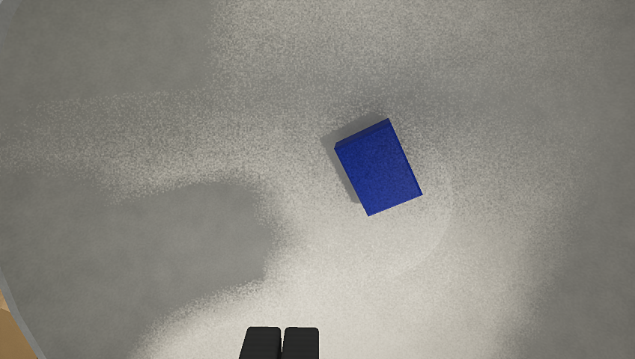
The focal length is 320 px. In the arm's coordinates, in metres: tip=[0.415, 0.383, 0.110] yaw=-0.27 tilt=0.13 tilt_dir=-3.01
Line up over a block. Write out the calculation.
Block: at (377, 167)
Spot straight below the gripper: (306, 263)
Error right in the image ~ 0.028 m
Error up in the image ~ 0.051 m
Image right, in the arm's axes = (cos(yaw), sin(yaw)) = (cos(-0.27), sin(-0.27)) = (0.964, -0.267)
Image up, in the arm's axes = (-sin(yaw), cos(yaw)) = (0.267, 0.964)
Move = error right * image right + error up * image up = 0.028 * (0.964, -0.267) + 0.051 * (0.267, 0.964) = (0.041, 0.042) m
Goal = tip + move = (0.415, 0.383) + (0.041, 0.042) = (0.456, 0.425) m
Distance to move = sqrt(0.041**2 + 0.042**2) = 0.059 m
Already lined up (within 0.02 m)? 0.059 >= 0.02, so no
